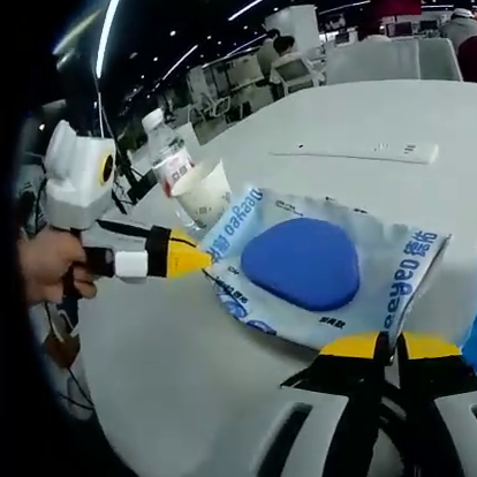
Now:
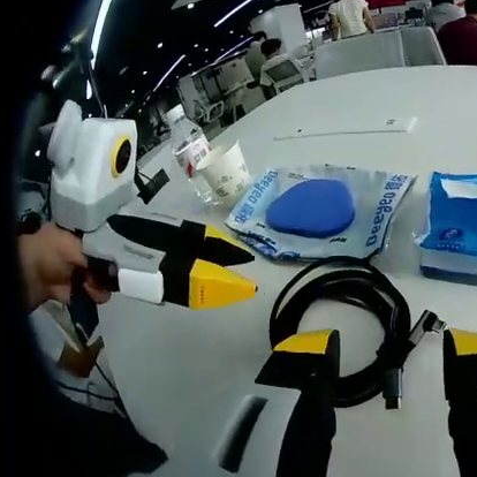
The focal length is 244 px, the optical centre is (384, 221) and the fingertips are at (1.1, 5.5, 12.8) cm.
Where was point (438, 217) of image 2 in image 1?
out of view
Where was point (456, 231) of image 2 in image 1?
out of view
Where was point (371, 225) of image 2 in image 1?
[384, 313]
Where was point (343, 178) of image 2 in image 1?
[348, 223]
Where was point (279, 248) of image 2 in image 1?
[250, 311]
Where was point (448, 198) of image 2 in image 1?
out of view
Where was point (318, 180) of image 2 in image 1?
[314, 220]
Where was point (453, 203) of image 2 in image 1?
out of view
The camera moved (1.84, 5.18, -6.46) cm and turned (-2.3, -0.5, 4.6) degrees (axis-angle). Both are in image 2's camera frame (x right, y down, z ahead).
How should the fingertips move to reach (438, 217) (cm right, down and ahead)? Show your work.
Same point in image 1: out of view, so can't triangulate
Depth ≈ 18.8 cm
Right of the camera = (x − centre x) × depth ÷ focal length = (438 − 384) × 18.8 ÷ 244 = 4.2 cm
Down from the camera = (y − centre y) × depth ÷ focal length = (217 − 221) × 18.8 ÷ 244 = -0.3 cm
Offset = (right, down, depth) − fingertips = (4.2, -0.3, 18.8) − (1.1, 5.5, 12.8) = (3.1, -5.8, 6.0) cm
Would the fingertips close on that exact spot? no
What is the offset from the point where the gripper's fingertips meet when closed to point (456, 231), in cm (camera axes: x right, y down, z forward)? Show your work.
Same point in image 1: out of view, so can't triangulate
Depth ≈ 18.3 cm
Right of the camera ≈ 5.6 cm
Down from the camera ≈ 0.7 cm
Offset = (right, down, depth) − fingertips = (5.6, 0.7, 18.3) − (1.1, 5.5, 12.8) = (4.5, -4.8, 5.5) cm
Would the fingertips close on that exact spot? no
